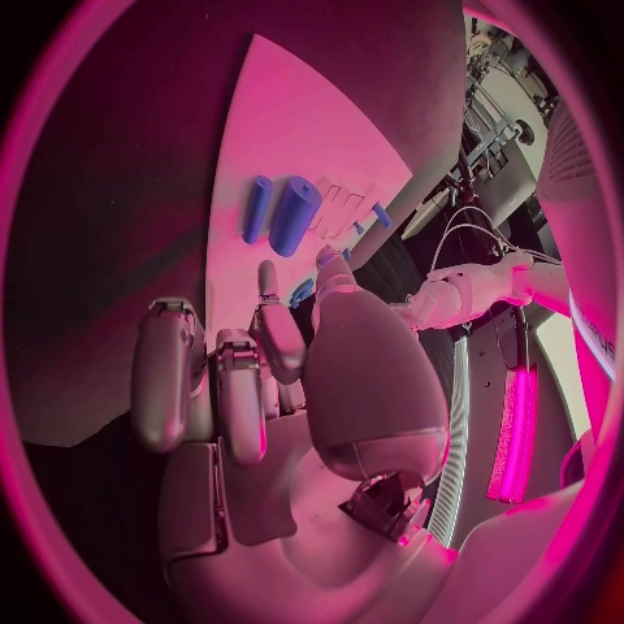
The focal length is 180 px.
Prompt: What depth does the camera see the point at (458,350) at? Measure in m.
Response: 2.477 metres

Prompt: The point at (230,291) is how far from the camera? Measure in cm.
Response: 22.0 centimetres

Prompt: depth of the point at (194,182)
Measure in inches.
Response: 3.5 inches

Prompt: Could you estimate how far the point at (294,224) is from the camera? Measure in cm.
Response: 14.5 centimetres

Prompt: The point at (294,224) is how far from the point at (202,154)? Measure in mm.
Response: 87 millimetres

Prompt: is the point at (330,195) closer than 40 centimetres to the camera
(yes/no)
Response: yes

